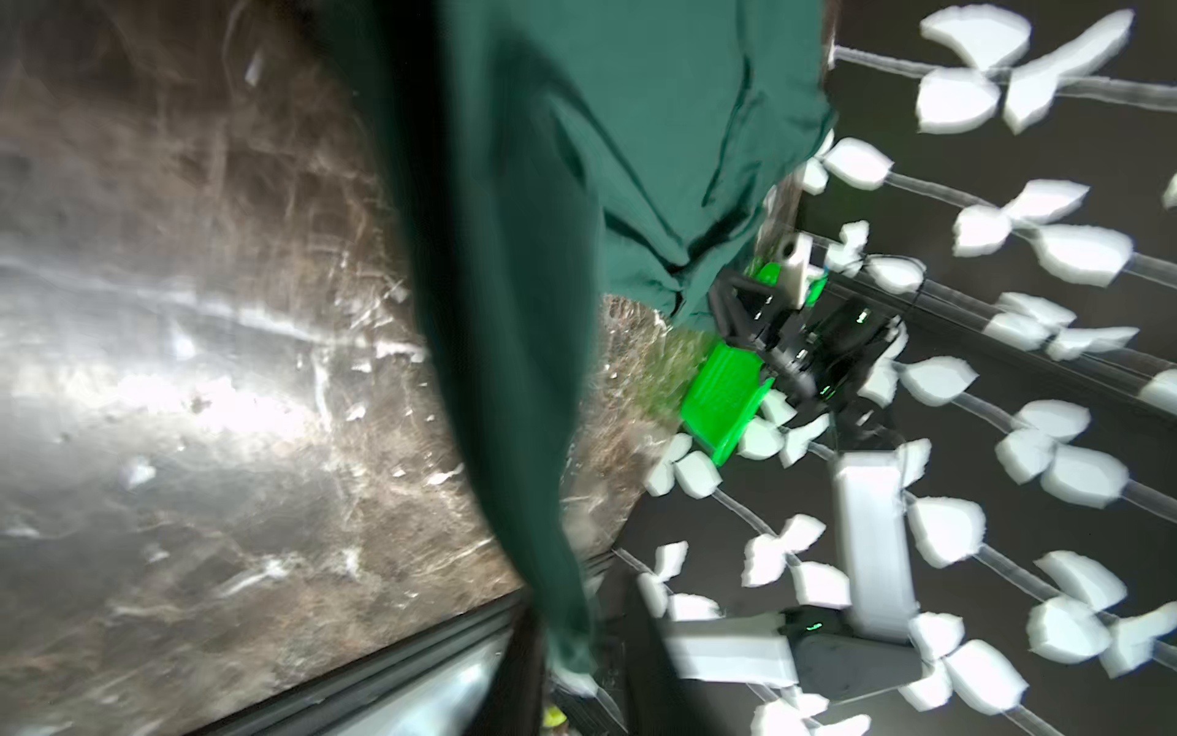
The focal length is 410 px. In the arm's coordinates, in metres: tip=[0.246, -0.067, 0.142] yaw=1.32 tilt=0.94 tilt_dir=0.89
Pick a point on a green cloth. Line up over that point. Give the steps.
Green cloth: at (590, 136)
Where the gripper would land: (303, 336)
Gap right in the image ≈ 0.157 m
Gap up in the image ≈ 0.023 m
Image right, in the arm's axes = (cos(yaw), sin(yaw)) = (cos(1.32), sin(1.32)) = (0.248, 0.969)
Image up, in the arm's axes = (-sin(yaw), cos(yaw)) = (-0.969, 0.248)
Move = gap right × image right + gap up × image up = 0.157 × (0.248, 0.969) + 0.023 × (-0.969, 0.248) = (0.017, 0.158) m
Goal = tip + move = (0.246, -0.067) + (0.017, 0.158) = (0.263, 0.091) m
Length of the move = √(0.017² + 0.158²) = 0.159 m
Lined up to begin with (within 0.02 m)? 0.159 ≥ 0.02, so no
